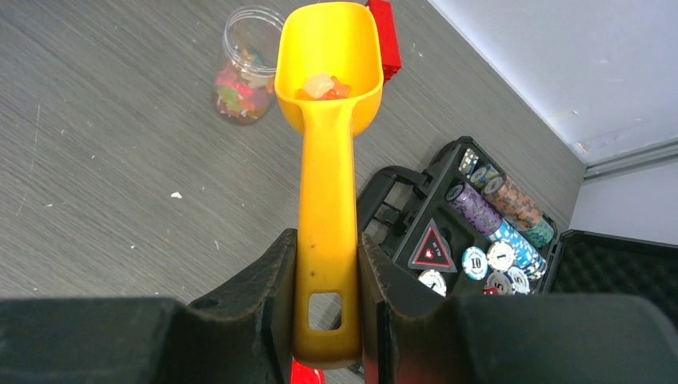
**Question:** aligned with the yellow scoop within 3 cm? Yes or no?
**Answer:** yes

